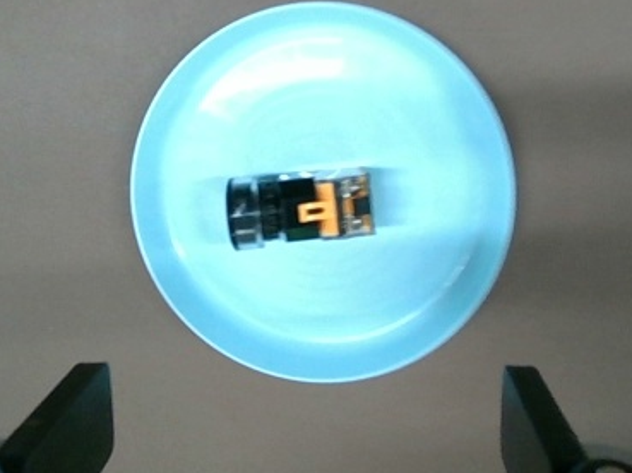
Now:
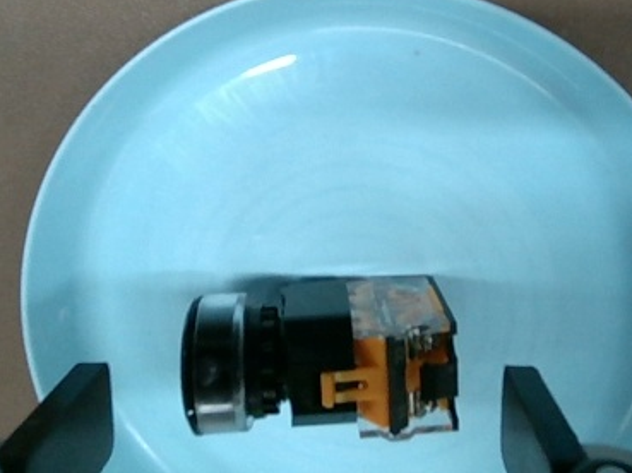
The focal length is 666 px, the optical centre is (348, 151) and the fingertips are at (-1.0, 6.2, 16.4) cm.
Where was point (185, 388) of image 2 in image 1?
[229, 220]
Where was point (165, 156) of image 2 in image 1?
[207, 108]
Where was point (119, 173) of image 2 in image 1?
[182, 119]
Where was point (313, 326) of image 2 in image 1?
[294, 183]
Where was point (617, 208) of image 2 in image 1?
[456, 117]
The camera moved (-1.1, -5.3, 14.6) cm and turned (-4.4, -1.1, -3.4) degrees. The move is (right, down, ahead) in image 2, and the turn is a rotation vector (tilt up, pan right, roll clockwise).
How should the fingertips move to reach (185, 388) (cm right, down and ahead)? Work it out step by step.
Same point in image 1: (229, 220)
Lens distortion: small
Without the rotation = (229, 220) rotated by (4.4, 1.1, 3.4) degrees = (240, 162)
Disparity in y = 162 - 388 = -226 px
Pixels from centre = 162 - 151 = 11 px
Depth = (focal length * move down - pixels from centre * move ahead) / disparity = (666 * (-5.3) - 11 * 14.6) / (-226) = (-3529.8 - 160.6) / (-226) = -3690.4 / (-226) = 16.3 cm
Right of the camera = (x - centre x) * depth / focal length = (185 - 348) * 16.3 / 666 = -4.0 cm
Down from the camera = (y - centre y) * depth / focal length = (388 - 151) * 16.3 / 666 = 5.8 cm
Offset = (right, down, depth) - fingertips = (-4.0, 5.8, 16.3) - (-1.0, 6.2, 16.4) = (-3.0, -0.4, -0.1) cm
Would closing now pinch that exact spot? maybe
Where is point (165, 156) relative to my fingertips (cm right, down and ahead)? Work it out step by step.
Same point in image 1: (207, 108)
Lens distortion: small
Without the rotation = (207, 108) rotated by (4.4, 1.1, 3.4) degrees = (224, 49)
Disparity in y = 49 - 156 = -107 px
Pixels from centre = 49 - 151 = -102 px
Depth = (focal length * move down - pixels from centre * move ahead) / disparity = (666 * (-5.3) - (-102) * 14.6) / (-107) = (-3529.8 - (-1489.2)) / (-107) = -2040.6 / (-107) = 19.1 cm
Right of the camera = (x - centre x) * depth / focal length = (165 - 348) * 19.1 / 666 = -5.2 cm
Down from the camera = (y - centre y) * depth / focal length = (156 - 151) * 19.1 / 666 = 0.1 cm
Offset = (right, down, depth) - fingertips = (-5.2, 0.1, 19.1) - (-1.0, 6.2, 16.4) = (-4.2, -6.1, 2.7) cm
Would closing now pinch that exact spot? no
